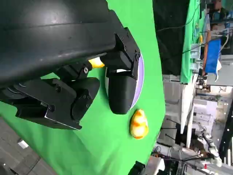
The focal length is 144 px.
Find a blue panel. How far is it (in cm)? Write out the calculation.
Location: (212, 54)
Edges: (211, 72), (215, 39)
Apparent size = sqrt((215 - 211)**2 + (72 - 39)**2) = 33 px
True size ~ 24.3 cm
Depth = focal length * true size / apparent size = 144 * 24.3 / 33 = 106.0 cm
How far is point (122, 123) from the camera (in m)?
0.45
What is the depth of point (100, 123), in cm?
35.3
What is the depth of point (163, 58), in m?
1.06
